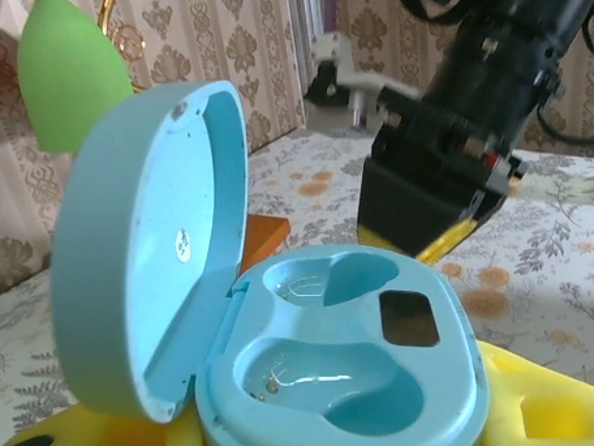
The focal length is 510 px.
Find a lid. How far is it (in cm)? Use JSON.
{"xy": [151, 221], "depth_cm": 7.4}
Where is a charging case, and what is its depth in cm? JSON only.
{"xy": [330, 371], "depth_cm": 7.1}
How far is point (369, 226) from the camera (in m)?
0.266
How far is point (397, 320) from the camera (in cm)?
7.7
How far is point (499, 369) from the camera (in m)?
0.075
